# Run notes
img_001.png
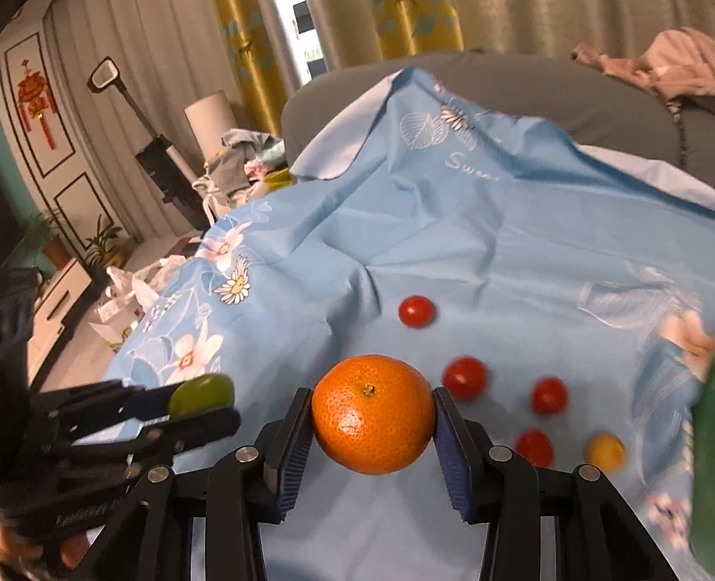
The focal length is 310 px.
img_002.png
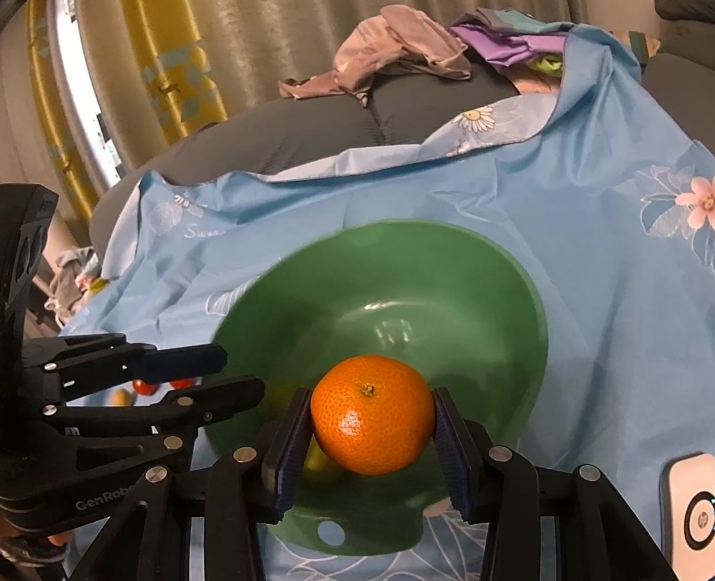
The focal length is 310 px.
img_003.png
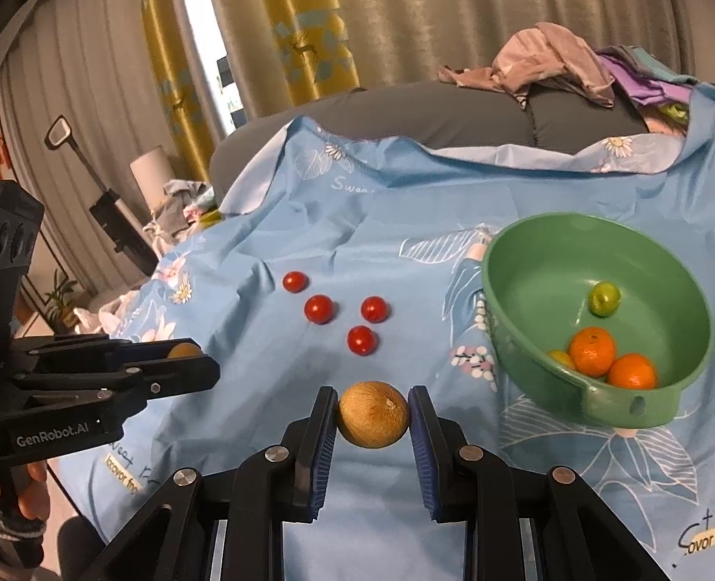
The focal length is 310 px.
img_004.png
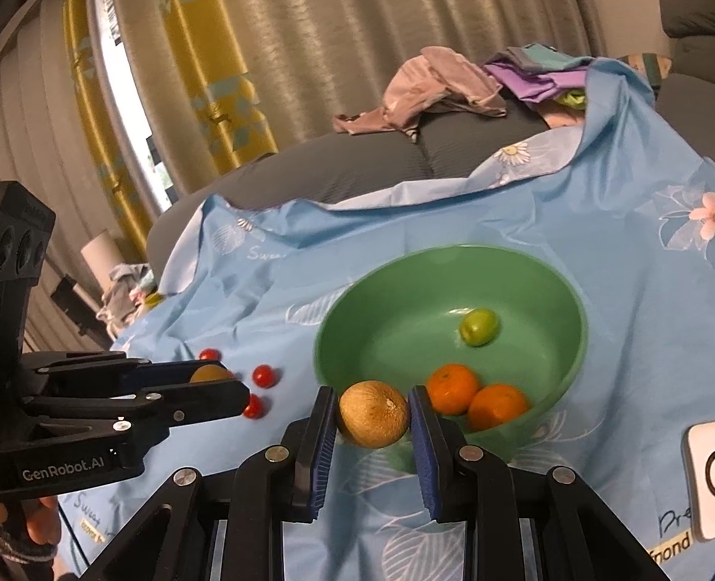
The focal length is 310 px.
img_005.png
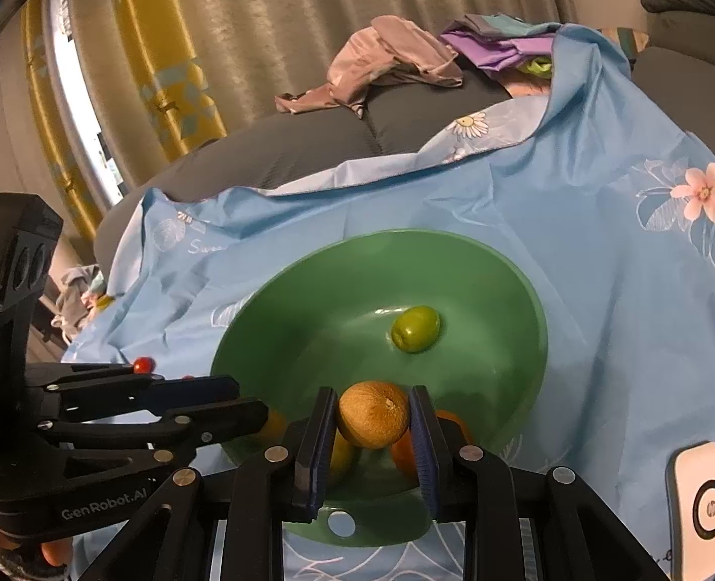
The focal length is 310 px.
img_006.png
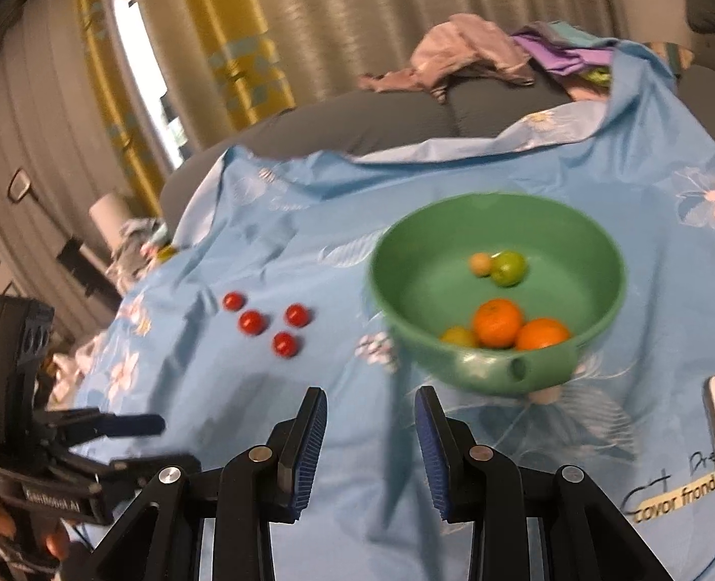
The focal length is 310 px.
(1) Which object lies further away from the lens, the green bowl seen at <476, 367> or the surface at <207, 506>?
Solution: the green bowl seen at <476, 367>
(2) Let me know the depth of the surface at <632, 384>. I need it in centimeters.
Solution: 15.8 cm
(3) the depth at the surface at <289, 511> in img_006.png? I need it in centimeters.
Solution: 6.1 cm
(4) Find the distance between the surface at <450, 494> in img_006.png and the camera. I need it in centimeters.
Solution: 6.1 cm
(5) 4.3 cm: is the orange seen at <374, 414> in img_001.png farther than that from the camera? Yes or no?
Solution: yes
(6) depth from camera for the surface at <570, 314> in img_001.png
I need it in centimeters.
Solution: 20.3 cm
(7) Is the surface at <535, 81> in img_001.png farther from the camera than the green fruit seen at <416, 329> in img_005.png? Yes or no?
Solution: yes
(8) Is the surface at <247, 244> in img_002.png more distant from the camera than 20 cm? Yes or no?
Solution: yes
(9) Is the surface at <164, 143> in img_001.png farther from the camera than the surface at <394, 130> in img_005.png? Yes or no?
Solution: yes
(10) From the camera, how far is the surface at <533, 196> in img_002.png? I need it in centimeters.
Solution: 38.0 cm
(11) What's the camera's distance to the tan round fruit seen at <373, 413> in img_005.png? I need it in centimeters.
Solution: 10.2 cm
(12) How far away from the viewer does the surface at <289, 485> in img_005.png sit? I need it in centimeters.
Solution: 6.8 cm
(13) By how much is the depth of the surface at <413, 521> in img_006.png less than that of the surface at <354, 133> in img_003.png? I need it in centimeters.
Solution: 42.6 cm
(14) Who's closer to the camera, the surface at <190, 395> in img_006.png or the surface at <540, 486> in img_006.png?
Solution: the surface at <540, 486> in img_006.png
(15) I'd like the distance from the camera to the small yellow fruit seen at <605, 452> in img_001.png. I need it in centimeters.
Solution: 12.0 cm
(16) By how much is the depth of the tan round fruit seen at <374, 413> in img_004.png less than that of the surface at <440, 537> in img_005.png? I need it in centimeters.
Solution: 2.7 cm
